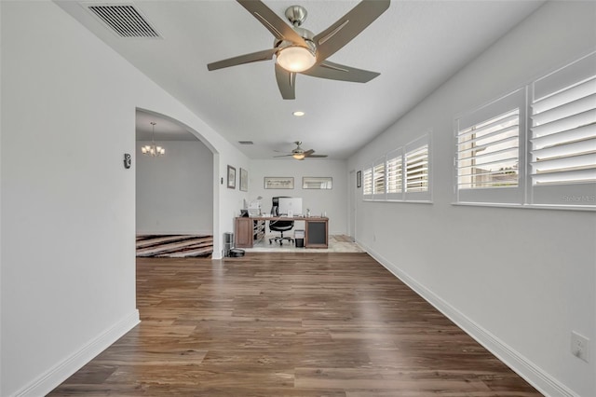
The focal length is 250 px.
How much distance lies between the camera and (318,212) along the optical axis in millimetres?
8242

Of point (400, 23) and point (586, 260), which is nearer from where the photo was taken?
point (586, 260)

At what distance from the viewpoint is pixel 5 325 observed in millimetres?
1337

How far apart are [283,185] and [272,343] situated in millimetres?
6376

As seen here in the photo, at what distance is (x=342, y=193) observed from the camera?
825cm

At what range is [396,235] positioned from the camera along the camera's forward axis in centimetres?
402

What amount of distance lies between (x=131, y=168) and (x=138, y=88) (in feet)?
2.60

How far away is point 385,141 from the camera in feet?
15.2

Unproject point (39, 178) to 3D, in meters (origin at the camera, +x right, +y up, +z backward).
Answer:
(-1.56, 0.12, -1.52)

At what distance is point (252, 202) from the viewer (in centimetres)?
676

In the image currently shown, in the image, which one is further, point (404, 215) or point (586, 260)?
point (404, 215)

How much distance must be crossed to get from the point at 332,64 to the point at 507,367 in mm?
2449

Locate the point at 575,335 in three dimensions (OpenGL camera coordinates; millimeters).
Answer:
(1529, -758, -1391)

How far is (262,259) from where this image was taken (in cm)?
498

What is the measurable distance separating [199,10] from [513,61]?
2.22 metres

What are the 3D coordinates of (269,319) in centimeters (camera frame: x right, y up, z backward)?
(-28, -118, -247)

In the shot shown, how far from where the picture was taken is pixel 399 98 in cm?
307

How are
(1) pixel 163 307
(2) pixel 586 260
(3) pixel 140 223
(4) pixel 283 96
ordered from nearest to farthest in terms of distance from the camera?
(2) pixel 586 260
(4) pixel 283 96
(1) pixel 163 307
(3) pixel 140 223

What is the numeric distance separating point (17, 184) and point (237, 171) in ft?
16.6

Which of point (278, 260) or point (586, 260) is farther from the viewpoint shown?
point (278, 260)

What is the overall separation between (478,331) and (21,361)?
10.3 ft

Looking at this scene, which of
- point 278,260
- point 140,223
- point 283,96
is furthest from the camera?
point 140,223

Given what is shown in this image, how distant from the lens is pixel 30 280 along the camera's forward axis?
1.47 m
